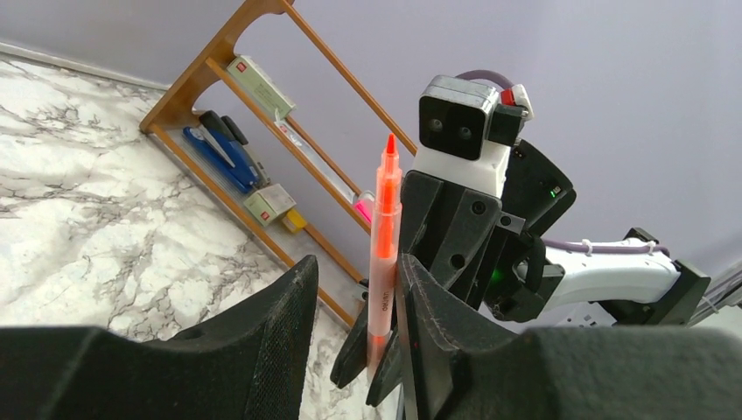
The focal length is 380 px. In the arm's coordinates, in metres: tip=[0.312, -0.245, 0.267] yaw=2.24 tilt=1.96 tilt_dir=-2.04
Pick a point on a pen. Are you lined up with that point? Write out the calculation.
Pen: at (380, 325)
Where the gripper would land if lowered vertically: below the image
Error right in the image ~ 0.031 m
Error up in the image ~ 0.005 m
Image right, in the arm's axes = (cos(yaw), sin(yaw)) = (cos(2.24), sin(2.24)) = (-0.620, 0.784)
Image up, in the arm's axes = (-sin(yaw), cos(yaw)) = (-0.784, -0.620)
Move = error right * image right + error up * image up = 0.031 * (-0.620, 0.784) + 0.005 * (-0.784, -0.620) = (-0.023, 0.021) m
New position = tip + move = (0.312, -0.245) + (-0.023, 0.021) = (0.289, -0.224) m
Distance to move = sqrt((-0.023)**2 + 0.021**2) = 0.031 m
Lined up (within 0.02 m)? 0.031 >= 0.02, so no
